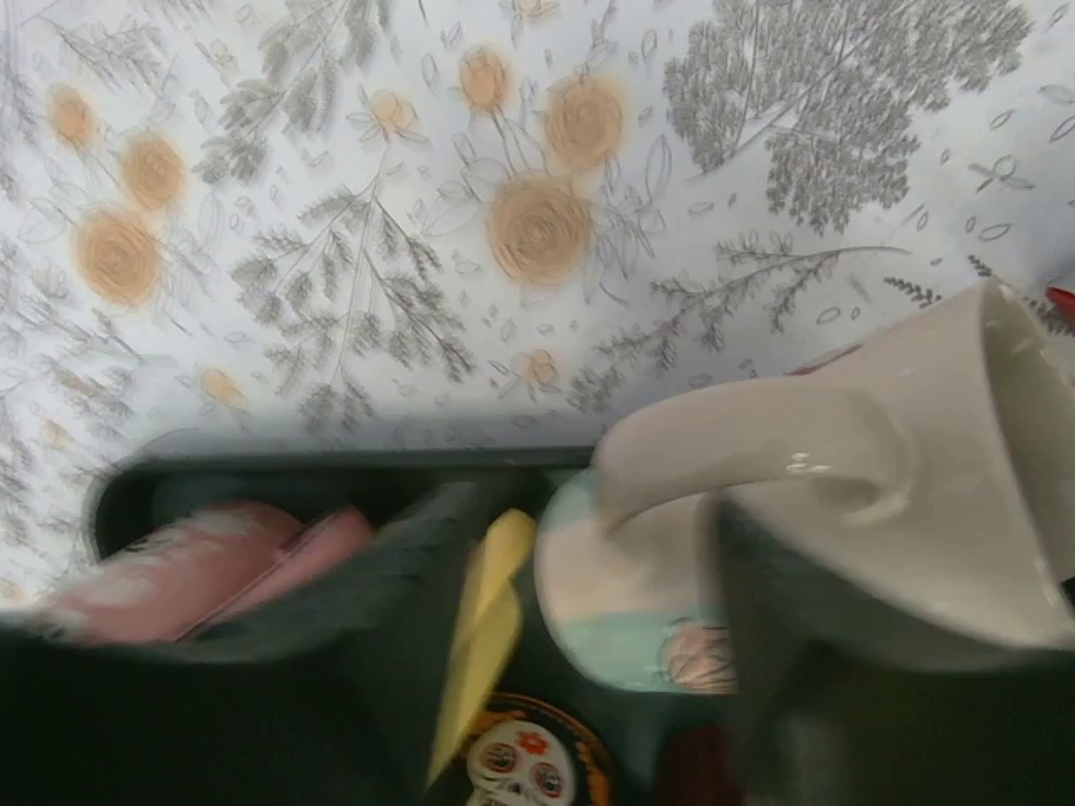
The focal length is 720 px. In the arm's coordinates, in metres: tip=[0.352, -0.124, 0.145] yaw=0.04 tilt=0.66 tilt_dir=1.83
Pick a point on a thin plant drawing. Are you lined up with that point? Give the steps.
Thin plant drawing: pixel (805, 74)
Spot straight below the gripper: (651, 380)
Offset right in the image ≈ 0.050 m
Offset up in the image ≈ 0.105 m
Image right, in the arm's axes = (cos(yaw), sin(yaw)) = (cos(0.04), sin(0.04)) = (0.999, 0.040)
Image up, in the arm's axes = (-sin(yaw), cos(yaw)) = (-0.040, 0.999)
Move = offset right × image right + offset up × image up = 0.050 × (0.999, 0.040) + 0.105 × (-0.040, 0.999) = (0.046, 0.107) m
New position = tip + move = (0.352, -0.124) + (0.046, 0.107) = (0.398, -0.017) m
Length of the move = √(0.046² + 0.107²) = 0.116 m
Lined up (within 0.02 m)? 0.116 ≥ 0.02, so no
